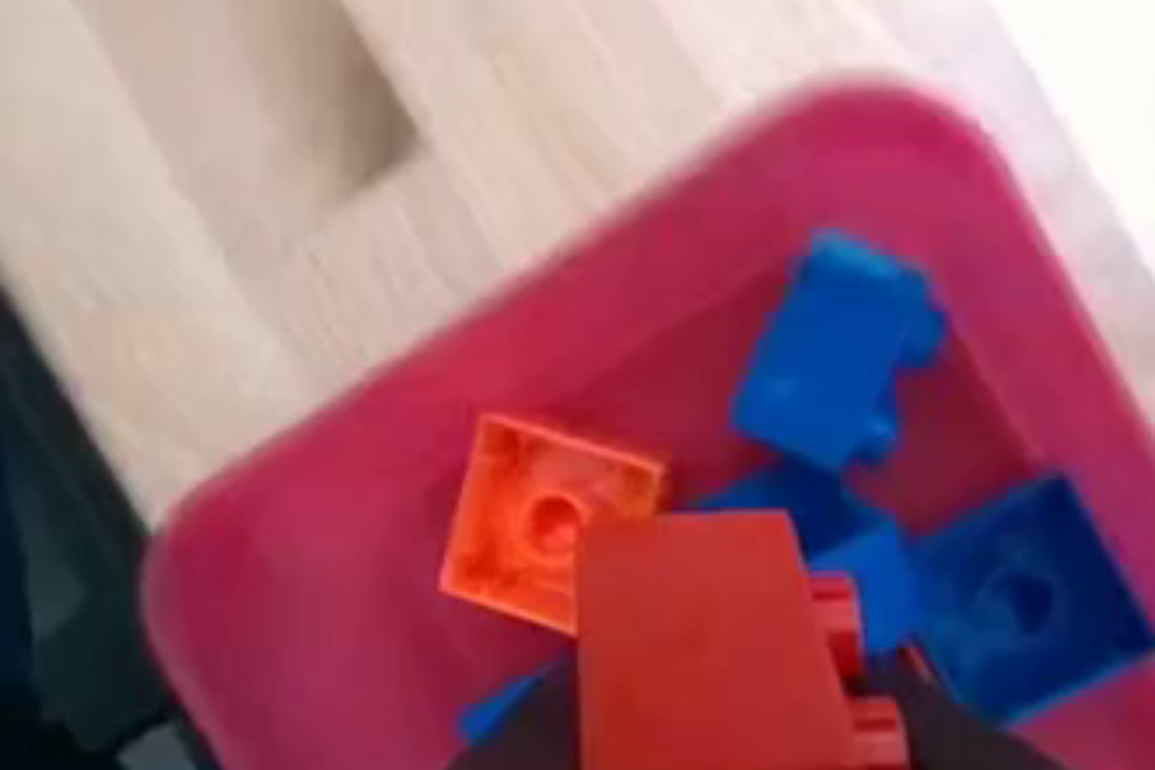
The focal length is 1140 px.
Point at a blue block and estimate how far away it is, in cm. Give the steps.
Position in the image: (862, 323)
Edges: (795, 458), (888, 258)
Apparent size = √((888 - 795)² + (458 - 258)²) = 221 px
True size ≈ 3.1 cm
Depth = focal length · true size / apparent size = 1140 · 3.1 / 221 = 16.0 cm
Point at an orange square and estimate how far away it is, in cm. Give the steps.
Position in the image: (551, 481)
Edges: (527, 617), (579, 438)
Apparent size = √((579 - 527)² + (617 - 438)²) = 186 px
True size ≈ 3.0 cm
Depth = focal length · true size / apparent size = 1140 · 3.0 / 186 = 18.4 cm
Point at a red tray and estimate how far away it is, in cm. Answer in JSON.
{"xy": [323, 656], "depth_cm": 21.8}
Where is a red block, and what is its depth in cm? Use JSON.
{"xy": [743, 761], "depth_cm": 7.9}
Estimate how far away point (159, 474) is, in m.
0.226
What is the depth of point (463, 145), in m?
0.204
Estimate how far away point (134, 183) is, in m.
0.219
